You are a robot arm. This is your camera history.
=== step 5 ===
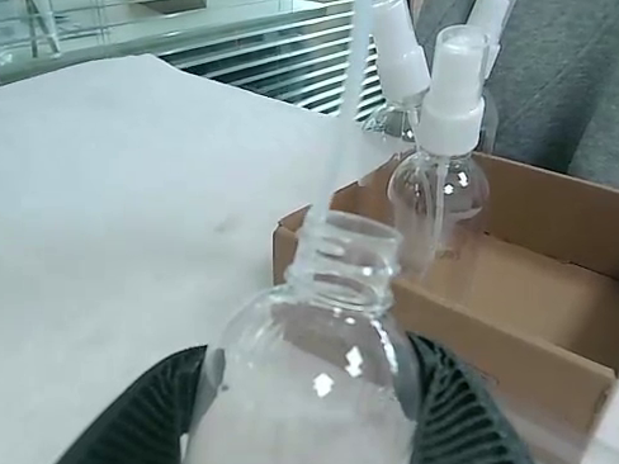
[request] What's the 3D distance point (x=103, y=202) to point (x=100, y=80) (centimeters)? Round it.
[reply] around 29 centimetres
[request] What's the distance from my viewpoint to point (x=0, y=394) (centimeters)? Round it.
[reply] around 24 centimetres
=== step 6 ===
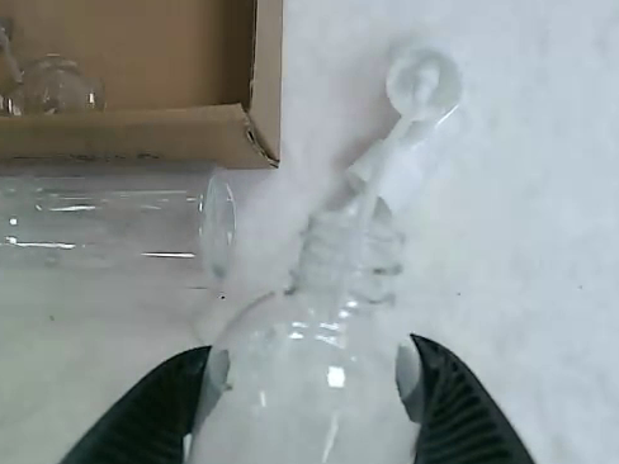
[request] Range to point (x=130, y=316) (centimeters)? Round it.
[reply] around 21 centimetres
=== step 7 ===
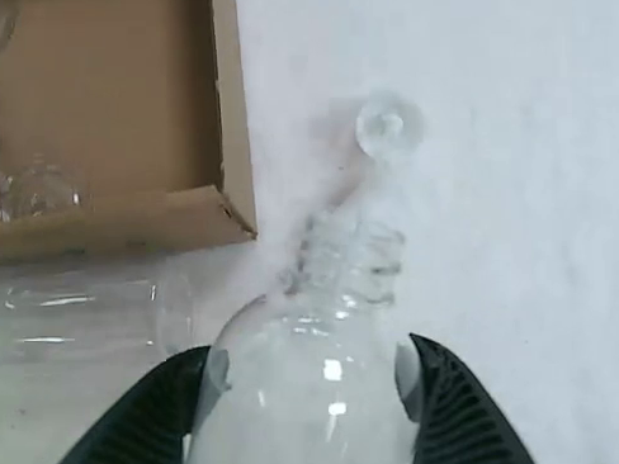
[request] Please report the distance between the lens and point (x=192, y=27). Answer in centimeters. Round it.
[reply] around 25 centimetres
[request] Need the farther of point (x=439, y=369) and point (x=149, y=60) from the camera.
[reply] point (x=149, y=60)
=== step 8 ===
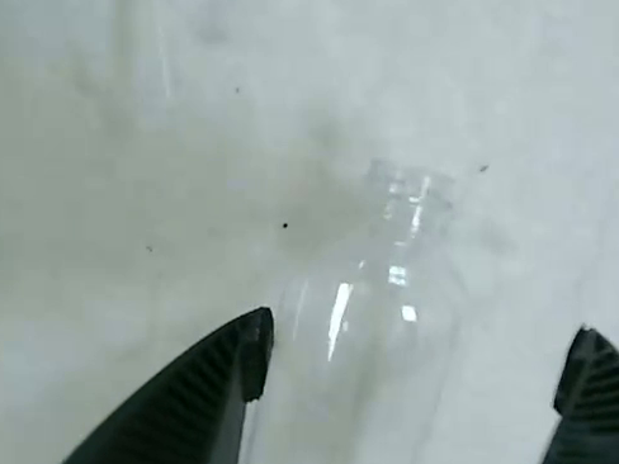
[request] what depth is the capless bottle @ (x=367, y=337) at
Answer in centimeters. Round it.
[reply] around 15 centimetres
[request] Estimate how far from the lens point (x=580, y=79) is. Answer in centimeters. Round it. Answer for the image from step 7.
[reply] around 22 centimetres
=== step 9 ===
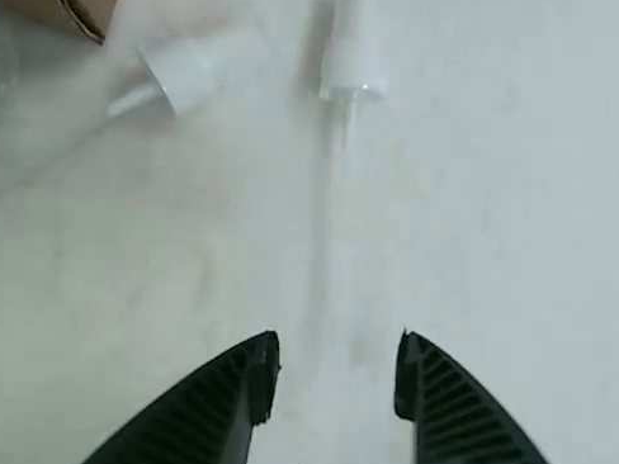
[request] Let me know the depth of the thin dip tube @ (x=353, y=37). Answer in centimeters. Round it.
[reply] around 21 centimetres
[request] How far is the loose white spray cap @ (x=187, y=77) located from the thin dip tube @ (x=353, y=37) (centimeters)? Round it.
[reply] around 6 centimetres
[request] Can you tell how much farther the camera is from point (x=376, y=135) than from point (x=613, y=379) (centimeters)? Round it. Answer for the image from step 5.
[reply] around 10 centimetres
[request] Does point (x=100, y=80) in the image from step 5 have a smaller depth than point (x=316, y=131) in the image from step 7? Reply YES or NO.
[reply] NO
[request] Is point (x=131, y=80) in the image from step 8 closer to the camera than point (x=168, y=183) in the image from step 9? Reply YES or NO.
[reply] YES
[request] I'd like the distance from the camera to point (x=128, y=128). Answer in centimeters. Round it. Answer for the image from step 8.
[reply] around 13 centimetres
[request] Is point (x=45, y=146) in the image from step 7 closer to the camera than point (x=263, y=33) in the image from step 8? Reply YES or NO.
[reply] NO
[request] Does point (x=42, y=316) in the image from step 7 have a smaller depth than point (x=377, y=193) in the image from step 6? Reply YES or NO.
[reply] NO
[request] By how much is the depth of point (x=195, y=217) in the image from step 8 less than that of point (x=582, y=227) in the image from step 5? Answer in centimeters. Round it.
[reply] 18 centimetres
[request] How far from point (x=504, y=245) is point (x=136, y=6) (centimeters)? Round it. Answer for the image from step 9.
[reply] around 16 centimetres
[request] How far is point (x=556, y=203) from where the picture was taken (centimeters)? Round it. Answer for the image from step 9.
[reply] around 22 centimetres
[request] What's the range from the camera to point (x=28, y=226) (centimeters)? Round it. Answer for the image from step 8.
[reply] around 13 centimetres
